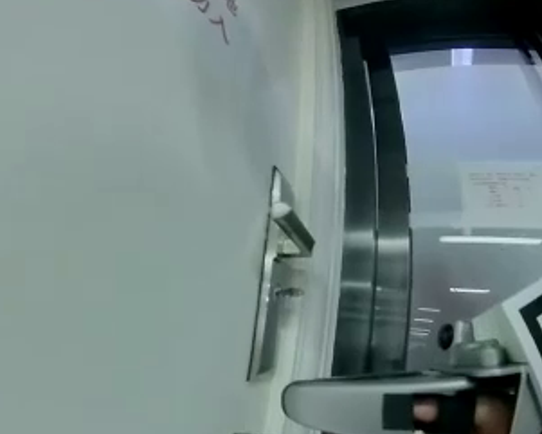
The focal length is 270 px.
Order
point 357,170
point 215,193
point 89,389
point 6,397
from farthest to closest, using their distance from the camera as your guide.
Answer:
point 357,170, point 215,193, point 89,389, point 6,397

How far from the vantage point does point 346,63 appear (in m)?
1.164

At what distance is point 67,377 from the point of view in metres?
0.124

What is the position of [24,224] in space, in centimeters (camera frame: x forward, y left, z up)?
(12.6, 14.2, 0.6)

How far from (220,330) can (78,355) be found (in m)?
0.171

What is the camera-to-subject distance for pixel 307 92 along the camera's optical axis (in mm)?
634

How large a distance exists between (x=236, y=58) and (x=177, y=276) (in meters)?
0.324

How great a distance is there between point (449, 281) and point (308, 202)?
53.4 cm

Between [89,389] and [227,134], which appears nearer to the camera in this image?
[89,389]

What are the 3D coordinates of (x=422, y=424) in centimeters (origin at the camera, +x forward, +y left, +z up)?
(10.3, -8.1, -9.5)

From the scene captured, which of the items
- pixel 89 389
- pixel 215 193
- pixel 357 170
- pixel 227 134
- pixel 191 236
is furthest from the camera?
pixel 357 170

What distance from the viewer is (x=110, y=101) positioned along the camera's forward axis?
197mm

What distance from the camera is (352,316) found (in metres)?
0.731

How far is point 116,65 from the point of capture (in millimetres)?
205

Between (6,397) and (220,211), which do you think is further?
(220,211)

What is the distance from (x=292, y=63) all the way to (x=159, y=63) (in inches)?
17.10

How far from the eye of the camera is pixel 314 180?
542 millimetres

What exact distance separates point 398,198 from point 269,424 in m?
0.791

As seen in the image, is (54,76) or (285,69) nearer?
(54,76)

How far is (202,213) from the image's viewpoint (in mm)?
284

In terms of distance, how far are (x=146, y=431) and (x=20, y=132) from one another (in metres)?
0.247

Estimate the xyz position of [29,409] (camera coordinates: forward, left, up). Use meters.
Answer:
(0.095, 0.145, -0.105)

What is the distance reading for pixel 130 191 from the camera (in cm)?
20.4
